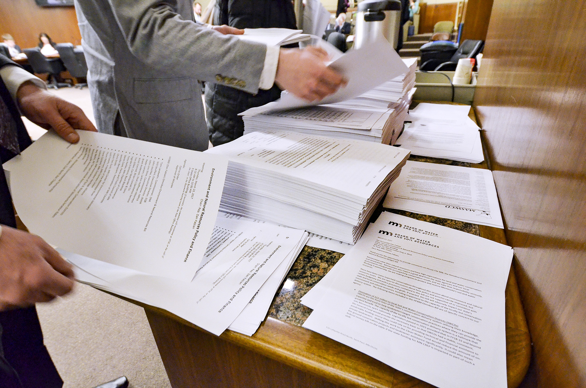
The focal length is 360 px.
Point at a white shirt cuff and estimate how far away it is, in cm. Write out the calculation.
Location: (269, 67)
Edge pixels: (264, 89), (275, 45)
Size in the image = √((275 − 264)² + (89 − 45)²) = 45 px
Actual size ≈ 7.1 cm
Depth = focal length × actual size ÷ size in the image = 360 × 7.1 ÷ 45 = 56.8 cm
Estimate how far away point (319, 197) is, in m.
0.476
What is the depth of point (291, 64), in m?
0.561
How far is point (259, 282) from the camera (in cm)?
42.7
